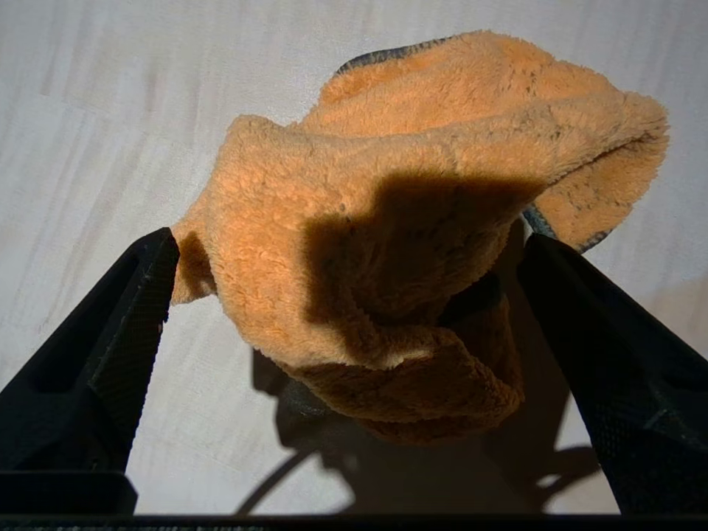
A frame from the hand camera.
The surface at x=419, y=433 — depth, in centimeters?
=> Somewhere near 18.1 cm.
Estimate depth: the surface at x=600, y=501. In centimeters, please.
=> Close to 20.3 cm.
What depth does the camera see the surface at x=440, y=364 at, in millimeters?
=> I'd say 150 mm.
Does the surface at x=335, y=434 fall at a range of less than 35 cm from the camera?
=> Yes.
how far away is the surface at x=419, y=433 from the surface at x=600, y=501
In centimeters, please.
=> I get 8.7 cm.
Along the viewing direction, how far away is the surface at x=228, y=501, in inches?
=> 8.6 in.
